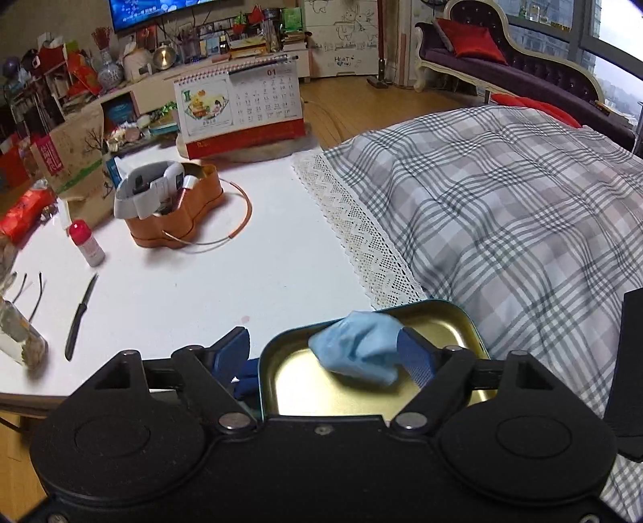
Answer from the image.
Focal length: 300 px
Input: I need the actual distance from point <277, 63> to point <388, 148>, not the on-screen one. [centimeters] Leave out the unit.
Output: 28.0
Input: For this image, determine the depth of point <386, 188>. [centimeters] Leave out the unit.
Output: 41.0
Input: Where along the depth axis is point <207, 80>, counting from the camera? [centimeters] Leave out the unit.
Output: 45.9
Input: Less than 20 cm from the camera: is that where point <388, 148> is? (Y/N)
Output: N
